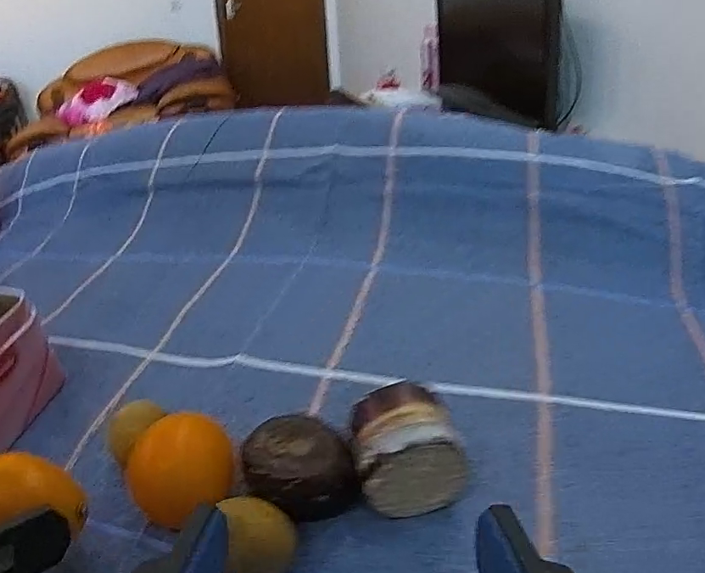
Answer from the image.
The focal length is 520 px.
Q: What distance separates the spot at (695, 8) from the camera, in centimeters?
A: 90.7cm or so.
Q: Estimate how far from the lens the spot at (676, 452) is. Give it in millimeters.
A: That's 165mm.
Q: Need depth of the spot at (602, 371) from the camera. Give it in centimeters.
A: Roughly 20.8cm.
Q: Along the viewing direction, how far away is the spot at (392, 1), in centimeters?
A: Roughly 274.4cm.
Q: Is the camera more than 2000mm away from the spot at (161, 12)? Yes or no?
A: Yes.
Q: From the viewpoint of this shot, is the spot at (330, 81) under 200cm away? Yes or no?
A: No.
